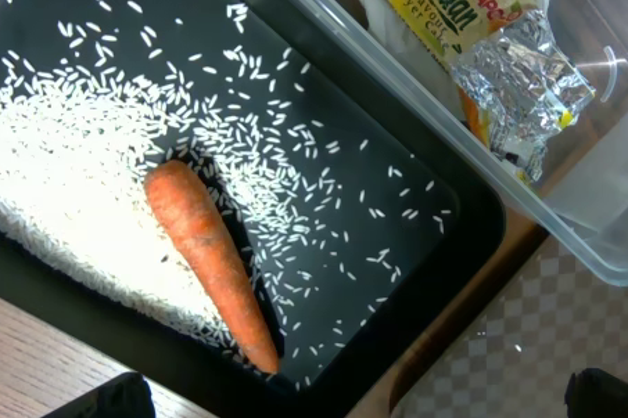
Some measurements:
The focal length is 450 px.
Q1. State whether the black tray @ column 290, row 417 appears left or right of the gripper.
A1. left

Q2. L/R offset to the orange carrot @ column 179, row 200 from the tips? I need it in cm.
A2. left 8.5 cm

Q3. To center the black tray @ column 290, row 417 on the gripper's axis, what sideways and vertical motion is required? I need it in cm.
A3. left 4.1 cm / down 15.5 cm

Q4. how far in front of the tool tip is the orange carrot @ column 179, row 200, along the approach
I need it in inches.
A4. 5.2 in

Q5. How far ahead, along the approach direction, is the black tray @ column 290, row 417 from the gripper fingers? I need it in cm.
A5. 13.3 cm

